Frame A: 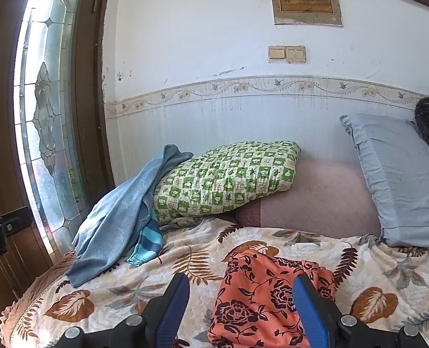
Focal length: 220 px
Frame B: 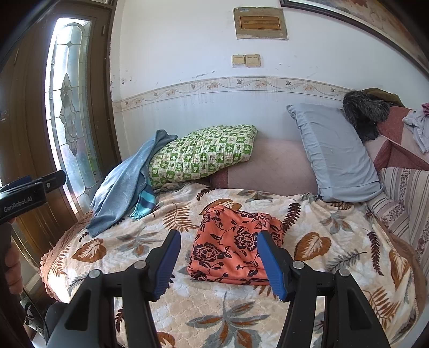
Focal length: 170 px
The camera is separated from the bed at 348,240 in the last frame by 16.5 inches.
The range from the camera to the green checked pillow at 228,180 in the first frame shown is 29.1 inches.
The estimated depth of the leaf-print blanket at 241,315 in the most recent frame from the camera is 10.8 inches.
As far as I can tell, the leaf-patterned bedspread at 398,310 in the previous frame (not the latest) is 12.0 inches from the camera.
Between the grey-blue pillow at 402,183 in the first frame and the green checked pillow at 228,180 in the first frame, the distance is 23.3 inches.
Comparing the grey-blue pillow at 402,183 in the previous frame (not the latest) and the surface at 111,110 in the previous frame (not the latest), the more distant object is the surface at 111,110 in the previous frame (not the latest).
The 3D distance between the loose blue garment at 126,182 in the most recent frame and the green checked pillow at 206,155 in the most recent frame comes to 15.4 inches.
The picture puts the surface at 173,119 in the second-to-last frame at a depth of 46.3 inches.
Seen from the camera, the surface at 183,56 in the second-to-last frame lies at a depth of 42.4 inches.
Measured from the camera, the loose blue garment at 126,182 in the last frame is 26.3 inches away.
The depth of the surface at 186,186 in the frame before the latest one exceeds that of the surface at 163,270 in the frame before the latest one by 8.1 inches.
